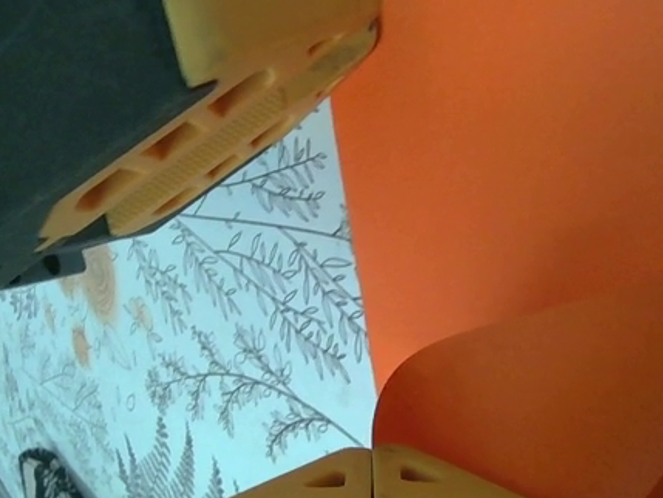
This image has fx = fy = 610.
[request] From where the camera stands, is point (x=662, y=8) or point (x=285, y=427) closer?
[reply] point (x=662, y=8)
[request] From where this photo was taken, how far away is the paper @ (x=617, y=379), in millimetres? Roughly is fine.
[reply] roughly 70 millimeters
[request] What's the depth to point (x=482, y=173), in millimetres? Roughly is fine.
[reply] roughly 99 millimeters
[request] For my depth test, please say which of point (x=560, y=477) and point (x=309, y=251) is the farther object.
[reply] point (x=309, y=251)
[request] What's the range from the camera to point (x=503, y=463), in millimetres? Roughly is fine.
[reply] roughly 77 millimeters
[request] Point (x=285, y=427) from the paper @ (x=617, y=379), distance, in millimetres? Roughly is fine.
[reply] roughly 108 millimeters
[request] Say the depth of point (x=317, y=133). (in millimetres) Roughly is fine.
[reply] roughly 129 millimeters
